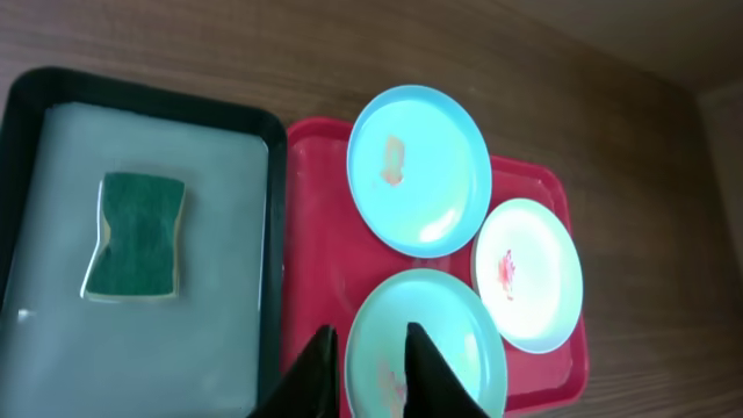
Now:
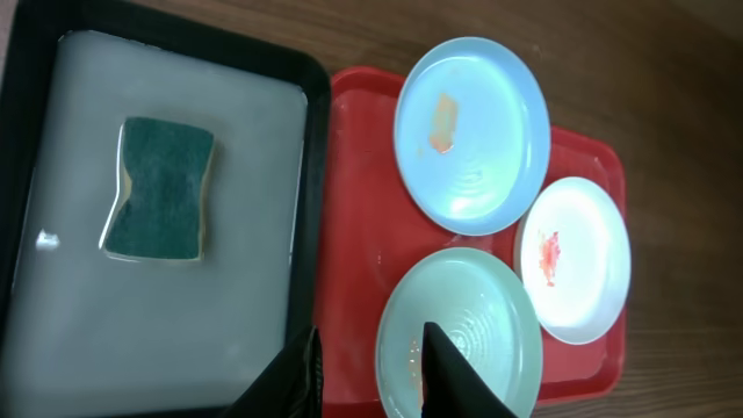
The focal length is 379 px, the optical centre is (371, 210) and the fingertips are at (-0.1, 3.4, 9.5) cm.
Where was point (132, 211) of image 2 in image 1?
[112, 255]
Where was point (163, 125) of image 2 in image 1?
[138, 178]
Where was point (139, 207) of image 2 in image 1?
[118, 251]
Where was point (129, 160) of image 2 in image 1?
[108, 210]
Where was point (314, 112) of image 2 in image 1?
[273, 157]
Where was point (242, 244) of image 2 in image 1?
[214, 279]
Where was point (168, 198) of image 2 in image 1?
[144, 241]
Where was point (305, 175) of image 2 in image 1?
[269, 213]
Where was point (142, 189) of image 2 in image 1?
[120, 235]
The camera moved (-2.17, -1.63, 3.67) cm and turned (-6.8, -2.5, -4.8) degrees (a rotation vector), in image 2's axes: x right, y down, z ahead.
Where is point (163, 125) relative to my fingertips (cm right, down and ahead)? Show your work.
Match in image 1: (138, 178)
Lens distortion: small, but the point shifts too little to triangulate reliably
Depth ≈ 24.3 cm
Right of the camera ≈ -13.5 cm
Down from the camera ≈ -5.5 cm
From the fingertips = (right, down, depth) − fingertips = (-13.5, -5.5, 24.3) − (-0.1, 3.4, 9.5) = (-13.4, -8.9, 14.8) cm
Between the fingers? no
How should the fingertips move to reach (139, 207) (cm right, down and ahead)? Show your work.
Match in image 1: (118, 251)
Lens distortion: small
Without the rotation = (118, 251) rotated by (6.8, 2.5, 4.8) degrees = (141, 185)
Parallax in y = 185 − 207 = -22 px
Pixels from centre = 185 − 210 = -25 px
Depth = (focal length × move down − pixels from centre × move ahead) ÷ parallax = (379 × (-1.63) − (-25) × 3.67) ÷ (-22) = (-617.77 − (-91.75)) ÷ (-22) = -526.02 ÷ (-22) = 23.9 cm
Right of the camera ≈ -14.8 cm
Down from the camera ≈ -0.2 cm
From the fingertips = (right, down, depth) − fingertips = (-14.8, -0.2, 23.9) − (-0.1, 3.4, 9.5) = (-14.7, -3.6, 14.4) cm
Between the fingers? no
